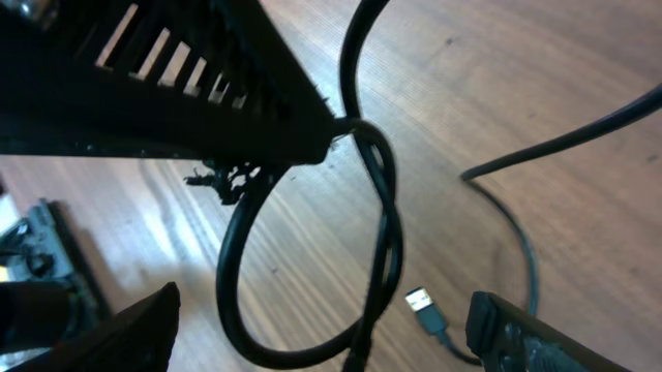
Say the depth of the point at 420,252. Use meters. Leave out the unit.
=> 0.284
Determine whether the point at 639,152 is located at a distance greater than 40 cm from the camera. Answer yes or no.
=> no
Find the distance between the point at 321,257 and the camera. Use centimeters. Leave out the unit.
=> 30.7
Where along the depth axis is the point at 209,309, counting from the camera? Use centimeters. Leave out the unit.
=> 32.2
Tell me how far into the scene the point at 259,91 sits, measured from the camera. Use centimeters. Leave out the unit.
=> 7.6
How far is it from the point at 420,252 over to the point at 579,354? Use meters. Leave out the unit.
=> 0.227
